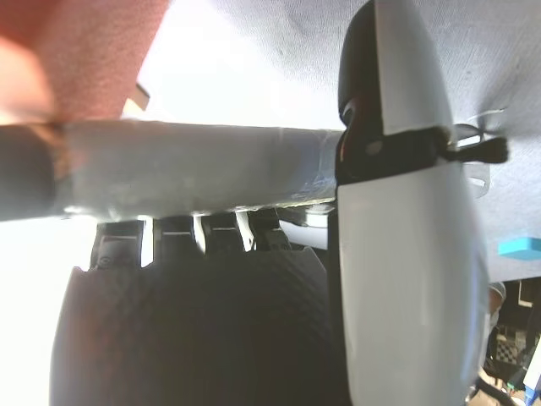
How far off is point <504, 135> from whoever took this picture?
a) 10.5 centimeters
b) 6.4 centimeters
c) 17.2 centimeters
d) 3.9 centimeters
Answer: c
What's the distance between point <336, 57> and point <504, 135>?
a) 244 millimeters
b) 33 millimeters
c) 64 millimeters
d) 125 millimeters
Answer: d
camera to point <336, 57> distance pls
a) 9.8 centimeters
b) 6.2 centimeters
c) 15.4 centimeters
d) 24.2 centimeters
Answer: c
